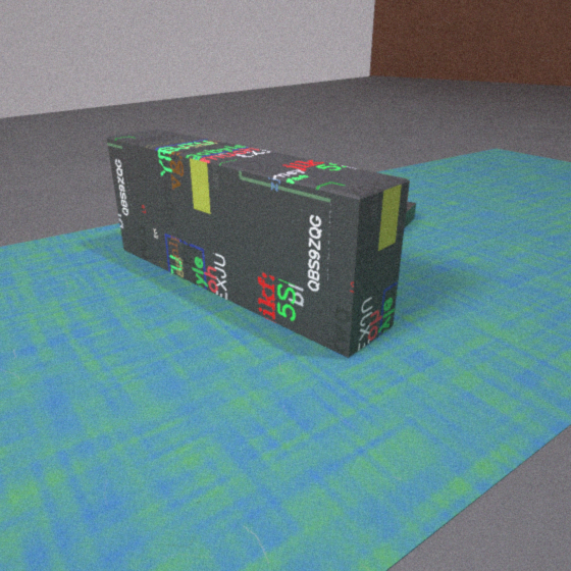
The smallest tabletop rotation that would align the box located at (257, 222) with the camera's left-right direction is 42°.
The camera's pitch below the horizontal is 27°.
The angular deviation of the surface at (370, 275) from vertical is 0°.
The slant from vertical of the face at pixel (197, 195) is 0°.
